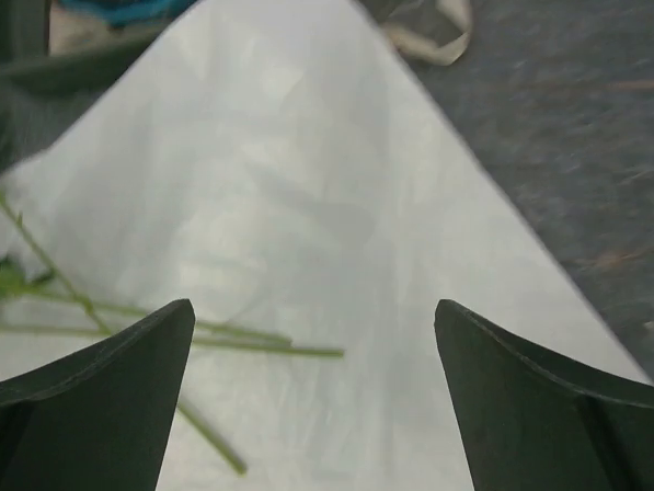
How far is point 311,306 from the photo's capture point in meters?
0.36

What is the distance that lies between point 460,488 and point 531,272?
6.87 inches

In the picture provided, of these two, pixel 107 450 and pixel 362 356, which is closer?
pixel 107 450

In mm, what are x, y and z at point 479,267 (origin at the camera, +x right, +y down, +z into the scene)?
(125, 19, 354)

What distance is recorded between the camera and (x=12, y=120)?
1.469 feet

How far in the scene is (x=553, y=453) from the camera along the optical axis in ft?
0.25

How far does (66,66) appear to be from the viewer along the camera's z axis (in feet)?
1.32

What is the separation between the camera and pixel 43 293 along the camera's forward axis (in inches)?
14.53

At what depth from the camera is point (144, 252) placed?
382 mm

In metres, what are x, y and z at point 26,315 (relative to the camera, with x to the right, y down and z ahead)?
(-0.270, 0.063, 0.375)

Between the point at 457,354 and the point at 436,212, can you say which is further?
the point at 436,212

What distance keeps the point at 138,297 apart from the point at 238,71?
226 millimetres

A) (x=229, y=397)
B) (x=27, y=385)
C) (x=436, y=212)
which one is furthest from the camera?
(x=436, y=212)

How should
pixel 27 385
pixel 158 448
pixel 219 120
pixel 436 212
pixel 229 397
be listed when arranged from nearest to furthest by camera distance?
1. pixel 27 385
2. pixel 158 448
3. pixel 229 397
4. pixel 436 212
5. pixel 219 120

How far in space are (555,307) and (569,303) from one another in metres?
0.01

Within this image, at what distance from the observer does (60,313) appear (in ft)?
1.22

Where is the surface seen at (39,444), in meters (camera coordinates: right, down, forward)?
(-0.046, 0.032, 0.067)

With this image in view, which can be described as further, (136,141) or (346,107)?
(136,141)

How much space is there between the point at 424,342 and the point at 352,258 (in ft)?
0.30

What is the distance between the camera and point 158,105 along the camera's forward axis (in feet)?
1.38

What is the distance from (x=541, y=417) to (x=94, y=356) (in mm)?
94

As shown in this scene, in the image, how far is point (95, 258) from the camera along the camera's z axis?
0.39m

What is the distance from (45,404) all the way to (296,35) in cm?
39.3
